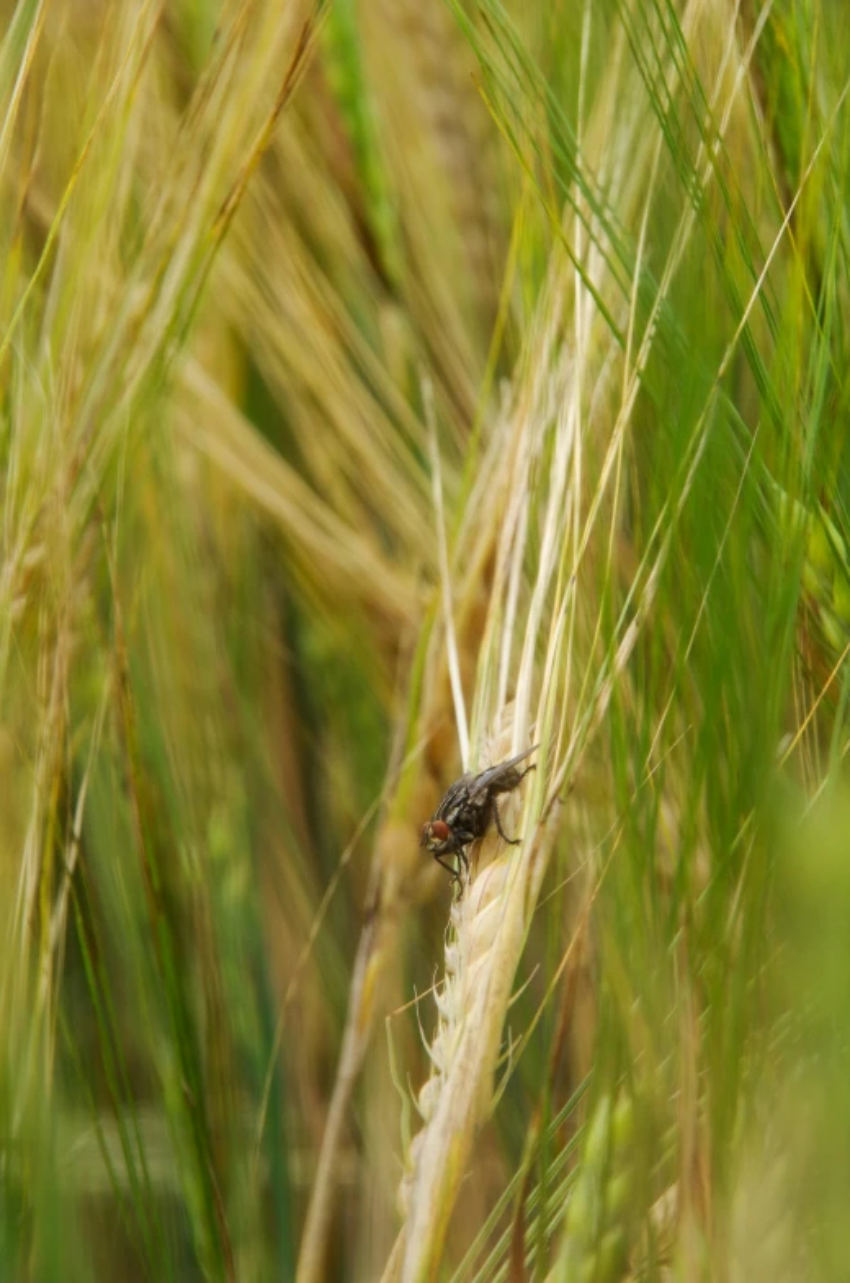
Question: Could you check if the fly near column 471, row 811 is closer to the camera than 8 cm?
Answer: No.

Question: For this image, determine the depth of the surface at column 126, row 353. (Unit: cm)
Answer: 16.3

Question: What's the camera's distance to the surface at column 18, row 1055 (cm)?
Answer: 15.6

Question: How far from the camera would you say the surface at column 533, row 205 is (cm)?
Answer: 15.1

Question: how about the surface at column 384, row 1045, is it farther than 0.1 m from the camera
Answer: Yes.

